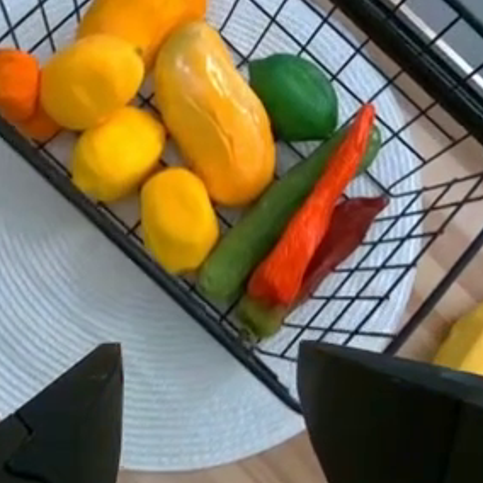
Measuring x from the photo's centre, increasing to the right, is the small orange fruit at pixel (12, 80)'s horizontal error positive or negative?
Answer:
Negative
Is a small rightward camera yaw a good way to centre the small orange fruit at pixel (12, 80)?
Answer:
No
